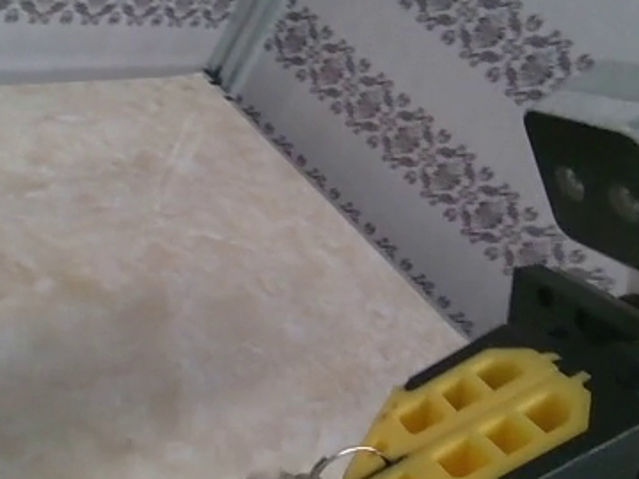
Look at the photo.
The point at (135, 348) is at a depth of 45.9 centimetres.
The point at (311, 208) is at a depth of 72.1 centimetres.
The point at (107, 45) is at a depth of 71.9 centimetres.
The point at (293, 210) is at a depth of 69.9 centimetres.
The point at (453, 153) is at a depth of 76.3 centimetres.
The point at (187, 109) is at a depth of 73.6 centimetres.
